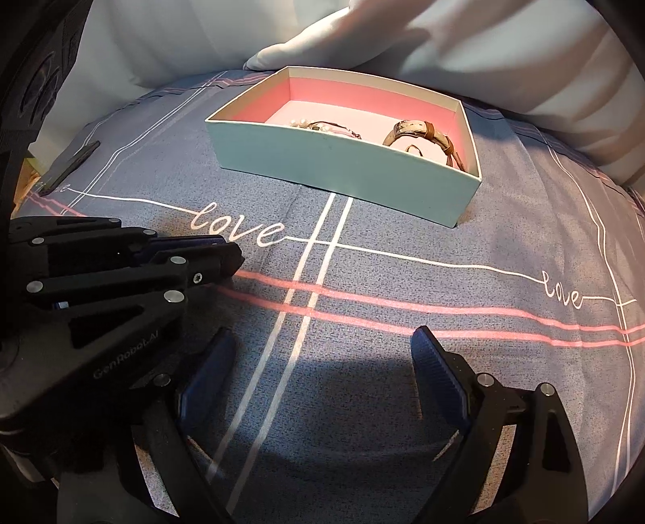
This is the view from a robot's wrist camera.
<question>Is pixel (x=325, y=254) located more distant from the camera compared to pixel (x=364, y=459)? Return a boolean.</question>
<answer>True</answer>
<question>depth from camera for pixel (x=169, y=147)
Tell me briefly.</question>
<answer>Roughly 22.0 cm from the viewpoint.</answer>
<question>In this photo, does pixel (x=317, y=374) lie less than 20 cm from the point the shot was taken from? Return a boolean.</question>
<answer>True</answer>
